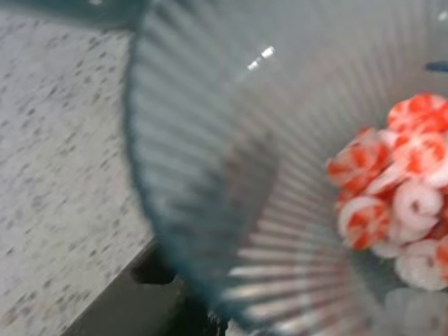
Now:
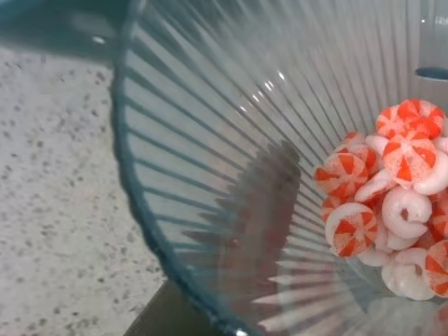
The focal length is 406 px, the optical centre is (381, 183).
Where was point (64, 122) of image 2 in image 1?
[56, 90]
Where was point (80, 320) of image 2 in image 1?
[71, 294]
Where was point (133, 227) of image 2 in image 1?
[127, 198]
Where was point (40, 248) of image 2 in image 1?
[31, 219]
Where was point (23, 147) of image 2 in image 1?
[14, 115]
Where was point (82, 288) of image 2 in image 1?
[74, 261]
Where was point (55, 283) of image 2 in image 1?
[46, 255]
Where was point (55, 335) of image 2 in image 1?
[46, 309]
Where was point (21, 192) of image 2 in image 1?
[12, 161]
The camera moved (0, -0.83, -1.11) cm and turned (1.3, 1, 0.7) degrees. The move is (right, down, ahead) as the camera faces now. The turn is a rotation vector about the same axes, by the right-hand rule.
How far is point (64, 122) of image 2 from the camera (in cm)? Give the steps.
In image 1: (56, 90)
Lens distortion: too large to triangulate
Depth by eye ~ 20.4 cm
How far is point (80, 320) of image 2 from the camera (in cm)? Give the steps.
In image 1: (71, 294)
Lens distortion: too large to triangulate
Depth by eye ~ 17.5 cm
